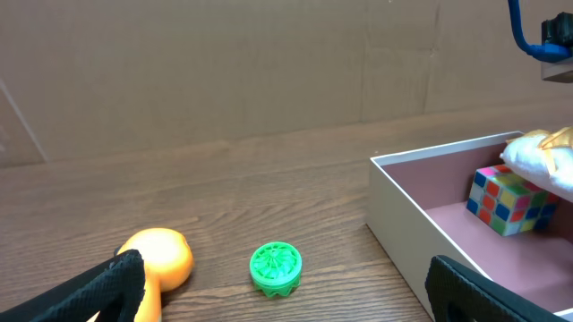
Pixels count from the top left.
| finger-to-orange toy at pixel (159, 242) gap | 21.7 cm |
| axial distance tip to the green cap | 14.2 cm |
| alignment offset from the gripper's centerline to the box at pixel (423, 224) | right: 10.6 cm / down: 7.1 cm |
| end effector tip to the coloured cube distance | 30.7 cm |
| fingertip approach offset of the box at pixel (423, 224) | 11.1 cm |
